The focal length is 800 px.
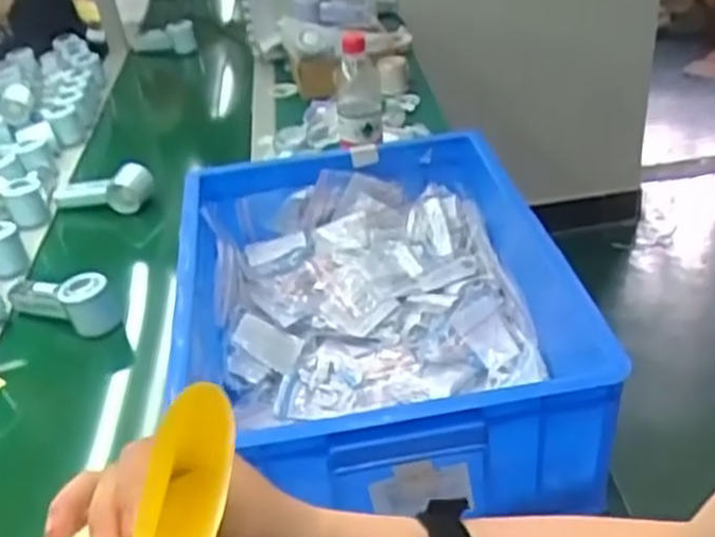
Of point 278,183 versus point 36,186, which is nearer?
point 278,183

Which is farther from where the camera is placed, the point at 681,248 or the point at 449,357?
the point at 681,248

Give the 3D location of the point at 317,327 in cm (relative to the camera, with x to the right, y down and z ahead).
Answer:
(-4.1, 6.2, 83.4)

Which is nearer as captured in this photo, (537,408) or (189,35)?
(537,408)

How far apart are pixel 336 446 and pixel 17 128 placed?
3.589ft

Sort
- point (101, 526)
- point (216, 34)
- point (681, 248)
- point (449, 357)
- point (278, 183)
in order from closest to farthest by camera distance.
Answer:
point (101, 526) < point (449, 357) < point (278, 183) < point (216, 34) < point (681, 248)

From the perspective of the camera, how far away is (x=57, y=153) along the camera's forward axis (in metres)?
1.350

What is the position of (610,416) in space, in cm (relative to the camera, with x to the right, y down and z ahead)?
(19.3, 11.2, 59.3)

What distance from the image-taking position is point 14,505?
1.312m

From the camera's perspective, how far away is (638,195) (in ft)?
8.528

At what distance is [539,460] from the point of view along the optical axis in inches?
24.21

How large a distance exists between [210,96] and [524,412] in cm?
140.7

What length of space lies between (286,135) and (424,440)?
2.419 feet

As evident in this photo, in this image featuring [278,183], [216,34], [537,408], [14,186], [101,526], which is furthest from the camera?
[216,34]

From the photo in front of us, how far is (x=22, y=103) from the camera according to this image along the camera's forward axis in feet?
4.650

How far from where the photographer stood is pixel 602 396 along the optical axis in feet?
1.878

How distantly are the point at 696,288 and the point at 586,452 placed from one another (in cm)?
179.8

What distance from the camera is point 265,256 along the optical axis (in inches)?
35.68

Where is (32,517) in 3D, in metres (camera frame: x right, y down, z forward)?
(-0.545, 0.418, 1.334)

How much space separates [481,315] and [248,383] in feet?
0.801

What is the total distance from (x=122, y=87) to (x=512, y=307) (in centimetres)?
136.5

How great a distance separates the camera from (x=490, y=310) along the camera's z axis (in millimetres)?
815

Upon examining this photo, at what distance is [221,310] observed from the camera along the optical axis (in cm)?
81.7
